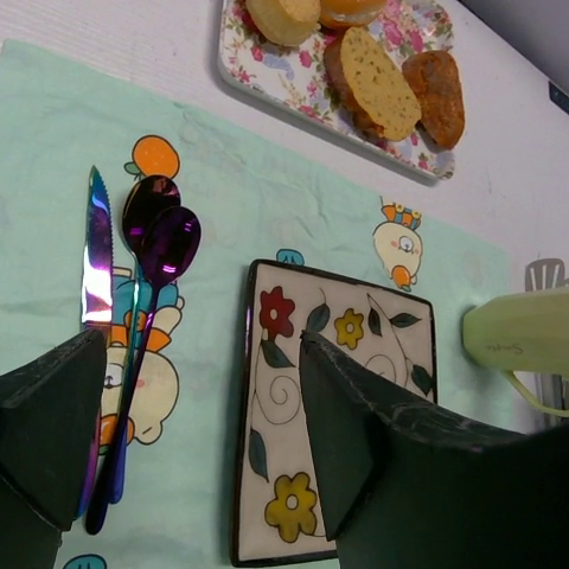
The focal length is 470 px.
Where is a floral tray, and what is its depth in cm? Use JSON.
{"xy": [282, 76], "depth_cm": 39.6}
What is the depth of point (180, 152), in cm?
33.7
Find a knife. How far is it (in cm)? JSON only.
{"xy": [98, 245], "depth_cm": 29.7}
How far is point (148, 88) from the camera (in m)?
0.331
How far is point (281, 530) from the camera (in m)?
0.326
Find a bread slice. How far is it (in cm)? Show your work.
Position in the image: (375, 91)
Edges: (341, 37), (402, 139)
Apparent size = sqrt((402 - 341)**2 + (139 - 37)**2) = 119 px
True size ~ 10.7 cm
Distance = focal length * true size / apparent size = 470 * 10.7 / 119 = 42.3 cm
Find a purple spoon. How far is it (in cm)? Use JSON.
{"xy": [172, 236], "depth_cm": 29.9}
